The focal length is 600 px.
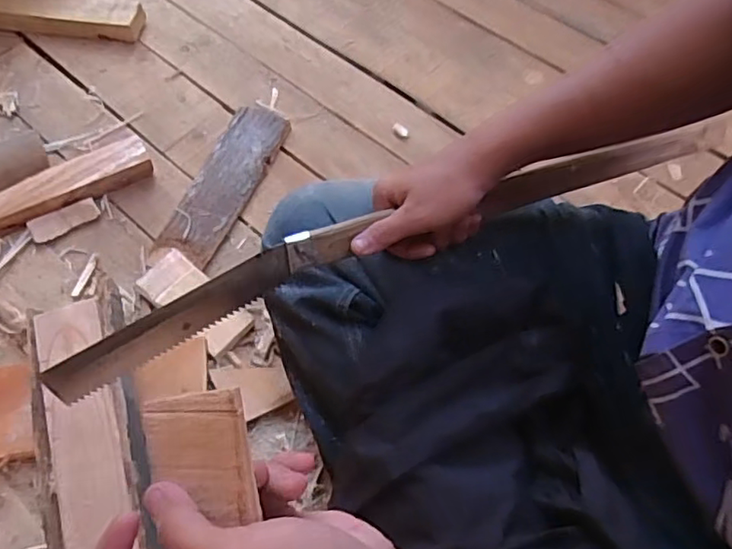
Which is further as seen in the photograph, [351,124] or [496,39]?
[496,39]

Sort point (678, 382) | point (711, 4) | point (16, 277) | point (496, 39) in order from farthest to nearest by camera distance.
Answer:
point (496, 39)
point (16, 277)
point (711, 4)
point (678, 382)

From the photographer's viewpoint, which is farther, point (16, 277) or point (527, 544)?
point (16, 277)

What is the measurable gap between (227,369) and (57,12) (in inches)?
24.62

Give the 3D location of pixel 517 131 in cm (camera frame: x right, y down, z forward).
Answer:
(10.6, -10.0, 42.2)

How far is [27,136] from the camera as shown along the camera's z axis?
78.4cm

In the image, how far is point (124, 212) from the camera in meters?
0.738

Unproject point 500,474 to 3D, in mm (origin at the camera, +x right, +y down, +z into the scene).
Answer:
(91, 135, 409)

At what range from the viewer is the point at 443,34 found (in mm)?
906

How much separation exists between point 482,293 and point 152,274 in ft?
1.277

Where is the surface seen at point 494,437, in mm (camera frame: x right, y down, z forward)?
(90, 114, 422)

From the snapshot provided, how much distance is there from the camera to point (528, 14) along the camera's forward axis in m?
0.924

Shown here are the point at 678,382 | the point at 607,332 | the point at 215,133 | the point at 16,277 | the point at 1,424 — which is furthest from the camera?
the point at 215,133

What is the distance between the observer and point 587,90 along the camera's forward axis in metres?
0.414

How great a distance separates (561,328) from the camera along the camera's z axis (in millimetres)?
447

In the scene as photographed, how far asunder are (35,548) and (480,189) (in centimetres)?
50.3

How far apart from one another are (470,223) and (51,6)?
767 millimetres

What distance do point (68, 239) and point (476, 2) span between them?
2.269ft

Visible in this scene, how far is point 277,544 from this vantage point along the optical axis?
9.14 inches

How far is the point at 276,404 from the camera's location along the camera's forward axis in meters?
0.605

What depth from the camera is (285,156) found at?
779mm

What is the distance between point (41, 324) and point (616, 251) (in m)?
0.529

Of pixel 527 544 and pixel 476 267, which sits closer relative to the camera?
pixel 527 544
